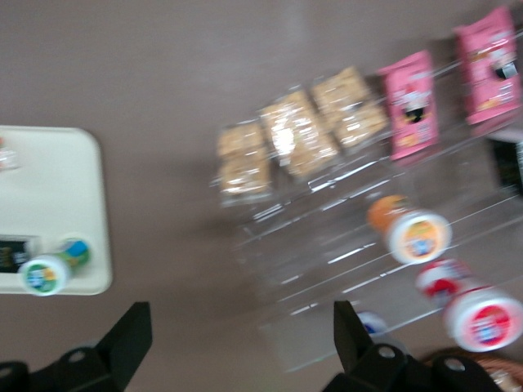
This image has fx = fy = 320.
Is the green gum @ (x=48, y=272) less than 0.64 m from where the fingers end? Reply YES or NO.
YES.
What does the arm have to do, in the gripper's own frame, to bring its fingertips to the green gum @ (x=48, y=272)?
0.282 m left, then 0.082 m down, then 0.253 m forward.
